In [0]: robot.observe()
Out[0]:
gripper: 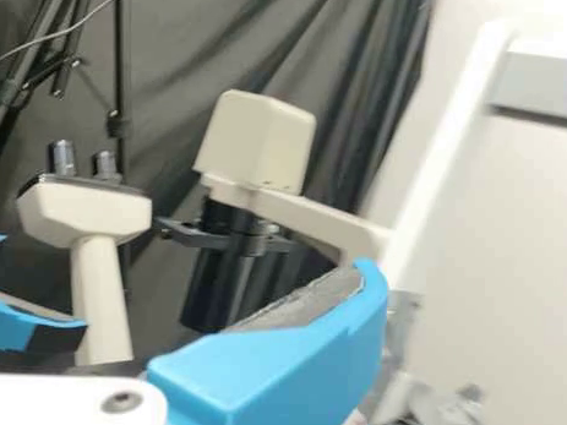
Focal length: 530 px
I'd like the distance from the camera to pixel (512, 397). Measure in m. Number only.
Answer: 1.117
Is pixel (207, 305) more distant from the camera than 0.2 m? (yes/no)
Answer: yes
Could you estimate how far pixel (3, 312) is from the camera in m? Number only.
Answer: 0.426
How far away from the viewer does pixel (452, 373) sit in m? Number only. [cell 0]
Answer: 1.190
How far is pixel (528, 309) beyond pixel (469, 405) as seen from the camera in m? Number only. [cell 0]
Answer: 0.716
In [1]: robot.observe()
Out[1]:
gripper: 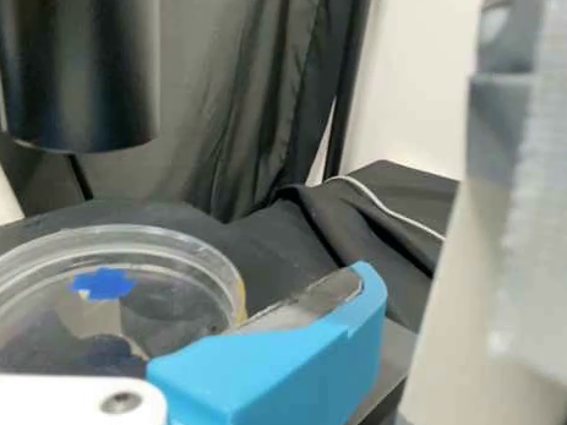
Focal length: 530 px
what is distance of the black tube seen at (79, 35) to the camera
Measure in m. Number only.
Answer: 0.145
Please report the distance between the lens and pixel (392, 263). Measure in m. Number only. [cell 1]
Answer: 0.568
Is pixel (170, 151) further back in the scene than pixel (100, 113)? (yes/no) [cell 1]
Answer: yes
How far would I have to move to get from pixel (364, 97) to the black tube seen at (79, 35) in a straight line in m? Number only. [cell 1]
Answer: 0.799
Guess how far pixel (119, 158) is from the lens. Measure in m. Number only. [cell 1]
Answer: 0.847
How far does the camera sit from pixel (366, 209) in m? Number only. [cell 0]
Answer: 1.413
